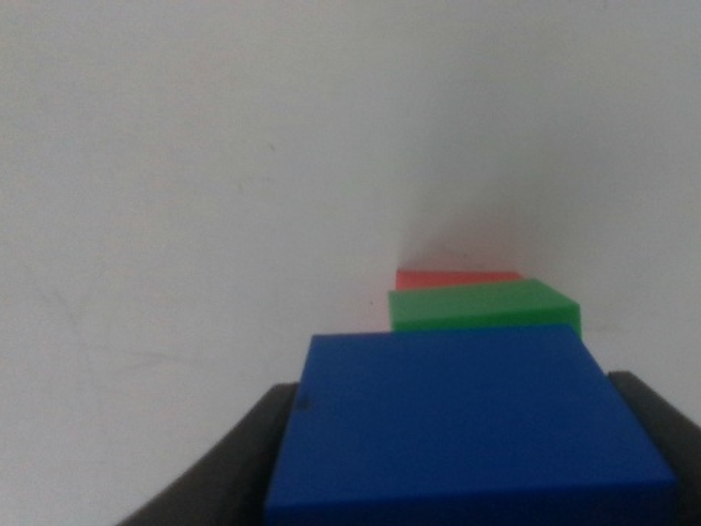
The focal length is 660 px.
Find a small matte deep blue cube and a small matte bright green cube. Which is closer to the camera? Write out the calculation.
Small matte deep blue cube: pixel (462, 428), depth ≈ 10.4 cm
Small matte bright green cube: pixel (481, 311), depth ≈ 21.6 cm
Depths: 10.4 < 21.6
Closer: small matte deep blue cube
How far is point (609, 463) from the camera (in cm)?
9.7
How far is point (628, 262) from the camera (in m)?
0.271
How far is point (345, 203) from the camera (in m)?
0.258
